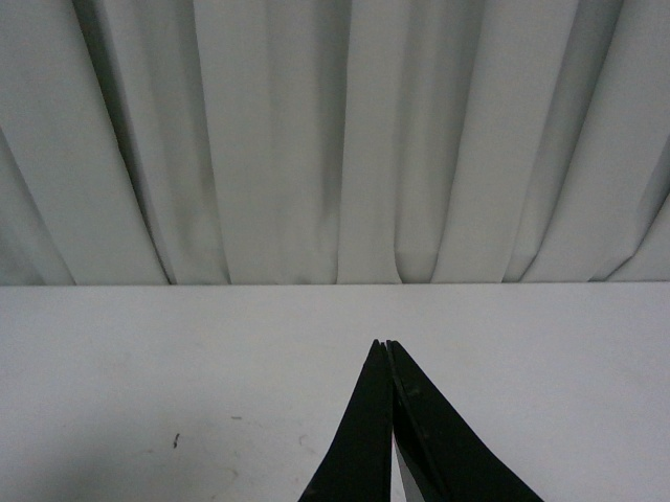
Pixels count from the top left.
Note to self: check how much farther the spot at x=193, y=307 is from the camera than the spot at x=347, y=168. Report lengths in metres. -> My estimate is 0.086 metres.
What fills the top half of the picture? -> A pale grey curtain.
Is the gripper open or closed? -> It looks closed.
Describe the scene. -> A plain white surface with a few small dark marks on it stretches back to a pale grey curtain hanging in folds. Two black, pointed gripper fingers reach in from the bottom, with their tips together. Nothing else appears to be on the surface.
